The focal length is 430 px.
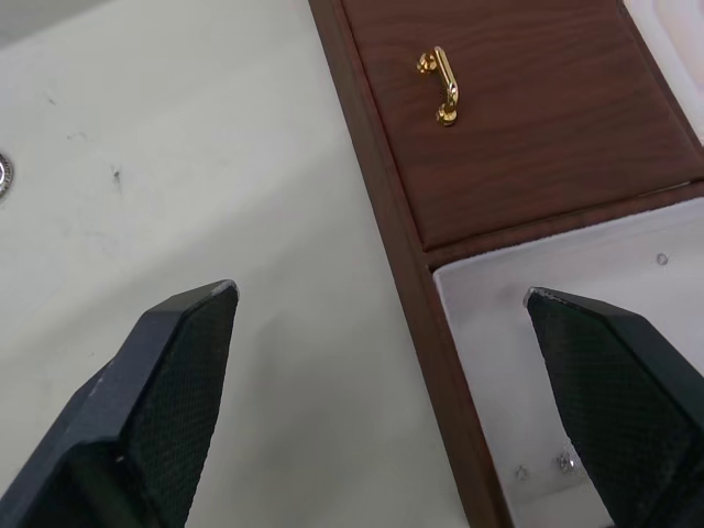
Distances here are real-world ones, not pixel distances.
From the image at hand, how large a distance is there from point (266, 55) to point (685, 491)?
0.156 metres

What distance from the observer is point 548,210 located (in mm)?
104

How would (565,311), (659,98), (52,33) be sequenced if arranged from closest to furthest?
(565,311) < (659,98) < (52,33)

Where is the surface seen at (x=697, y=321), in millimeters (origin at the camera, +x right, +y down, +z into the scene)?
(93, 16, 113)

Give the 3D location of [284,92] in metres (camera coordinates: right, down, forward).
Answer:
(-0.022, -0.057, 0.145)

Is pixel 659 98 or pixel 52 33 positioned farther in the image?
pixel 52 33

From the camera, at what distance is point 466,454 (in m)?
0.090

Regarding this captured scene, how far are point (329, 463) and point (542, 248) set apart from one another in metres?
0.080

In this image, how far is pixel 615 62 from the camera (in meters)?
0.119

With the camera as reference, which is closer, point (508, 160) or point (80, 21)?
point (508, 160)

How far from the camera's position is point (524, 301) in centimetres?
11.4

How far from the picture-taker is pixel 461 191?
10.6 centimetres

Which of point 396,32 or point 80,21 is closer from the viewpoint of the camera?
point 396,32

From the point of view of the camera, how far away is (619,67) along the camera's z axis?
0.389 ft

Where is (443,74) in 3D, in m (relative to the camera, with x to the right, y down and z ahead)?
(0.024, -0.048, 0.111)

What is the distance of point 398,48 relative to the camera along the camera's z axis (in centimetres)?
11.7

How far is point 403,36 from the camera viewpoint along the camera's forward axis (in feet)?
0.389

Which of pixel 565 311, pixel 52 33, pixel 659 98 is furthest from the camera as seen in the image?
pixel 52 33

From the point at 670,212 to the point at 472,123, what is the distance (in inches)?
2.57

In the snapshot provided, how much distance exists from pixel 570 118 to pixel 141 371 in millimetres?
115

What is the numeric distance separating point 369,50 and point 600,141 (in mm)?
66

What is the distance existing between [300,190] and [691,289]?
114 mm

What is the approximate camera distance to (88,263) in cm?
12.9
